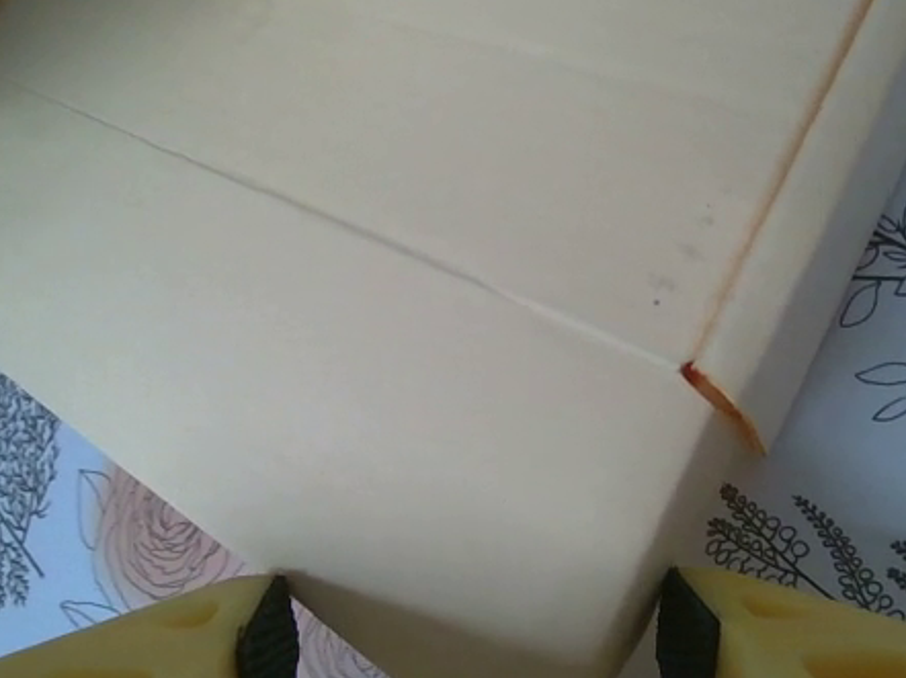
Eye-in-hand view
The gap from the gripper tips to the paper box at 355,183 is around 53 mm.
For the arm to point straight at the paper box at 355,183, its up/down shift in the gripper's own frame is 43 mm up.
